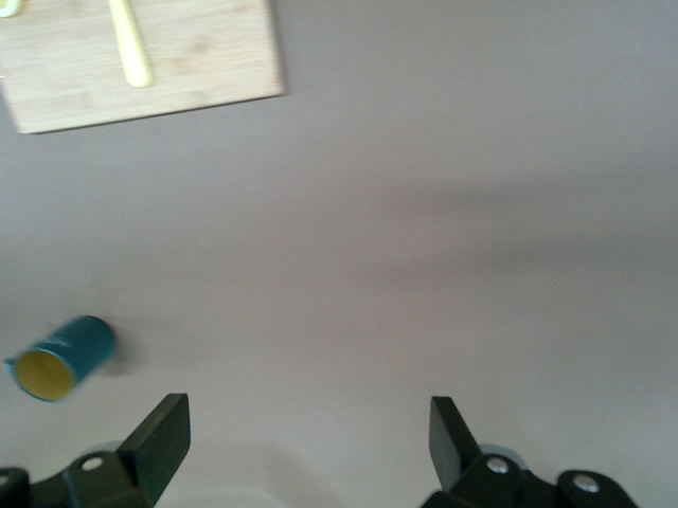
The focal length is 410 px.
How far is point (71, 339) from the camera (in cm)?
54.0
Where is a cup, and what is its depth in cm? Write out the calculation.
Pixel: (48, 370)
Edges: (50, 333), (80, 383)
Apparent size = √((80 − 50)² + (383 − 333)²) = 58 px
True size ≈ 7.9 cm
Depth = focal length × true size ÷ apparent size = 410 × 7.9 ÷ 58 = 55.8 cm
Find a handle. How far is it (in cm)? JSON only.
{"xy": [130, 44], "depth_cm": 46.4}
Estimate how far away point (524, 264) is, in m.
0.535
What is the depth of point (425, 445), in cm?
63.4
